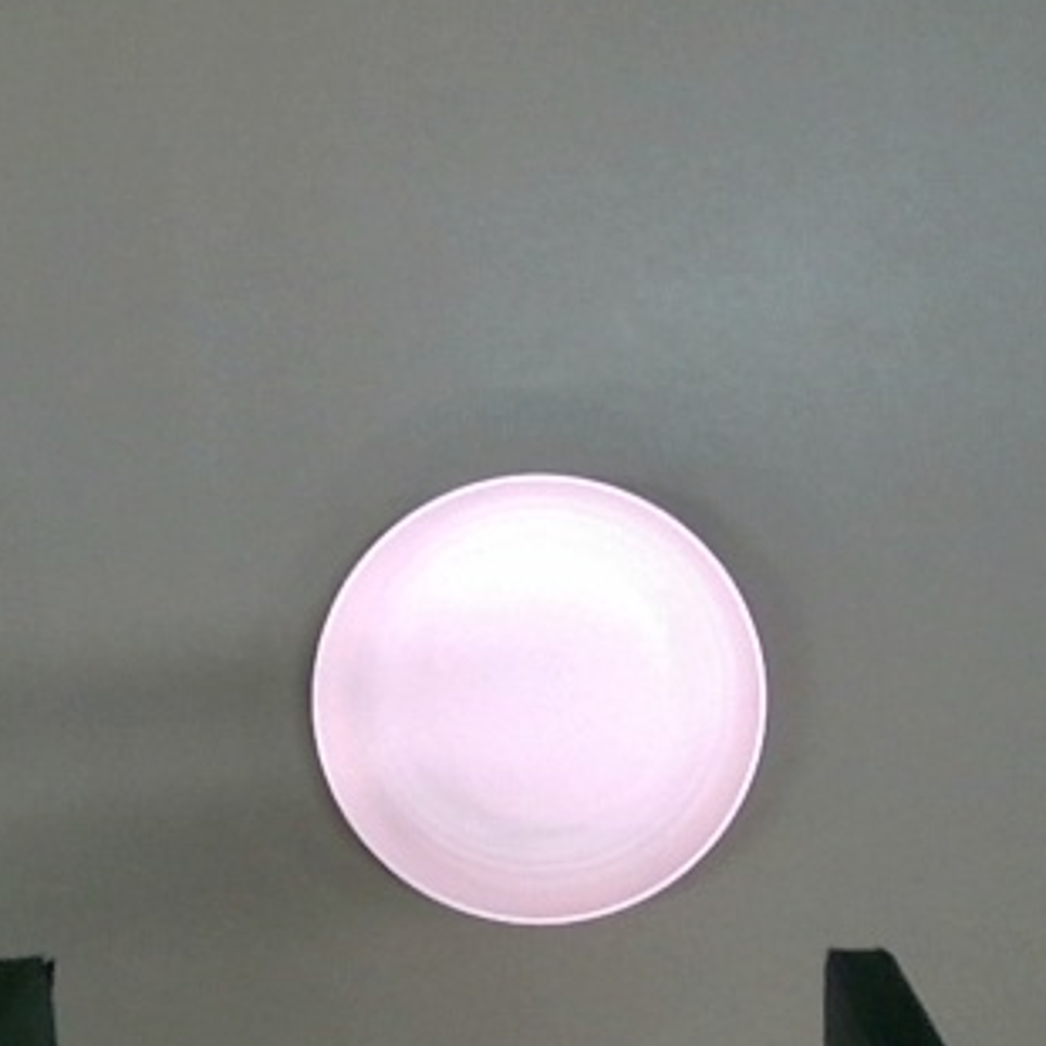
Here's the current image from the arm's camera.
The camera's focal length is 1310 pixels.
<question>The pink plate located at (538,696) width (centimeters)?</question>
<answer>19.6 cm.</answer>
